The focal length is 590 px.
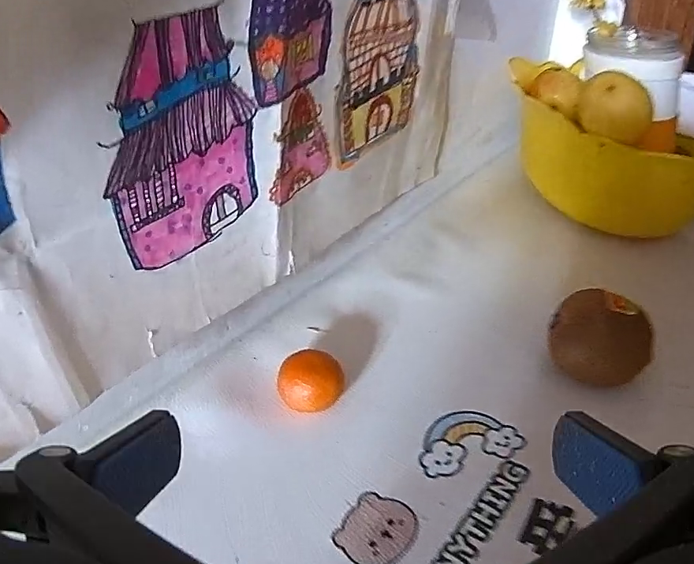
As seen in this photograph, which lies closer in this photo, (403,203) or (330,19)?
(330,19)

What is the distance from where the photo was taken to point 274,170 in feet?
0.93

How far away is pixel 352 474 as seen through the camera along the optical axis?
26.7 cm

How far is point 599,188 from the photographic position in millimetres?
405

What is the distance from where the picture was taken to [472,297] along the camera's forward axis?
0.38m

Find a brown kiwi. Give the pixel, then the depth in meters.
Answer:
[600, 338], 0.297 meters

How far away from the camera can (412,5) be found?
0.33m

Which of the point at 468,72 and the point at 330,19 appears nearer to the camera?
the point at 330,19

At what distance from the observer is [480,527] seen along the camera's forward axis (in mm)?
247

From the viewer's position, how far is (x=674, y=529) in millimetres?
72

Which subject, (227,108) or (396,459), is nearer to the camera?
(227,108)

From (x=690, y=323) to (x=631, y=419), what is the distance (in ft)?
0.39

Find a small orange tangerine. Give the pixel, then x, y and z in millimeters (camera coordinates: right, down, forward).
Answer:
(311, 379), at (-18, 48, 285)

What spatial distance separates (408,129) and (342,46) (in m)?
0.10

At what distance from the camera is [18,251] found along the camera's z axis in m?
0.20

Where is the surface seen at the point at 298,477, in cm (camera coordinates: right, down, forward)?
(-2.3, 9.2, 26.3)

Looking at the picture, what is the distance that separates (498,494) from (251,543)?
0.385 feet

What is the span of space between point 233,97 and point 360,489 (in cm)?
18.7

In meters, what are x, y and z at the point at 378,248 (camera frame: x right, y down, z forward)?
(0.022, -0.023, 0.408)
